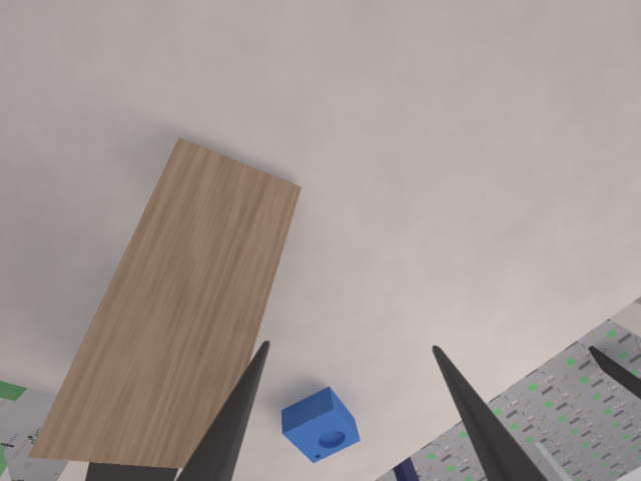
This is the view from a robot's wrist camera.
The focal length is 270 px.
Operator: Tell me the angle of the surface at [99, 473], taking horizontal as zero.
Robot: roughly 0°
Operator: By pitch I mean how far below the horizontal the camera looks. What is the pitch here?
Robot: roughly 65°
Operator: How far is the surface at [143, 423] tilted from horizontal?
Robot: roughly 36°
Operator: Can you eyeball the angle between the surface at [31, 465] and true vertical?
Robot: roughly 0°
